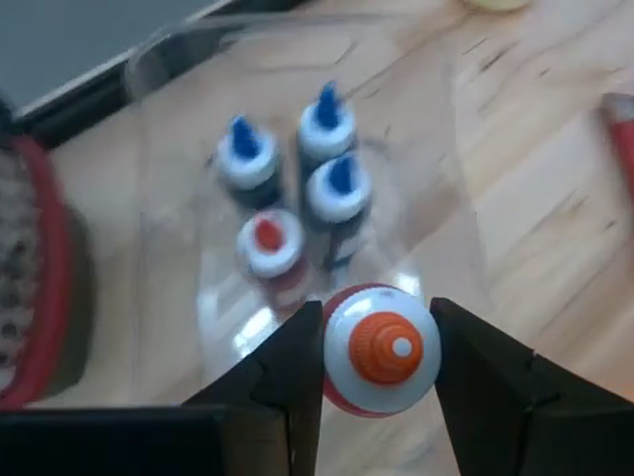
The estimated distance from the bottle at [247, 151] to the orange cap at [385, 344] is 14 cm.
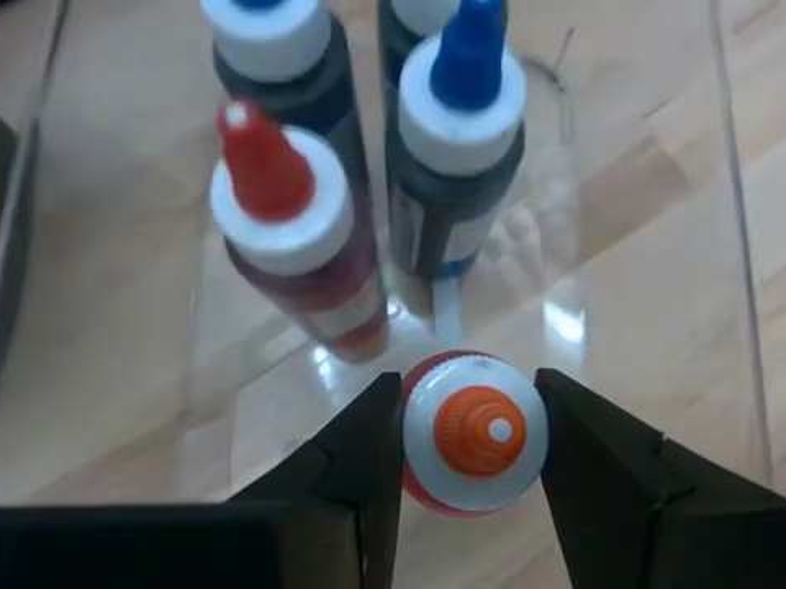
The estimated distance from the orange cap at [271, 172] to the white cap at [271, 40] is 4 cm.
